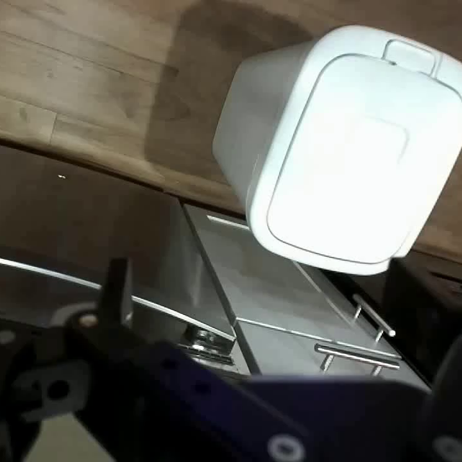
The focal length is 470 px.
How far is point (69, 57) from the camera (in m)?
1.22
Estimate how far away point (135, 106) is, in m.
1.28
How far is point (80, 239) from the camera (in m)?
0.79
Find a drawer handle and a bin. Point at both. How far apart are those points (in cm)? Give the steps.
Drawer handle: pixel (357, 357), depth ≈ 78.9 cm
Bin: pixel (256, 119), depth ≈ 90.4 cm
Offset in the image plane ≈ 45.0 cm
Depth offset = 90.4 - 78.9 = 11.5 cm
Distance = √(offset in the image plane² + depth offset²) = √(45.0² + 11.5²) = 46.4 cm
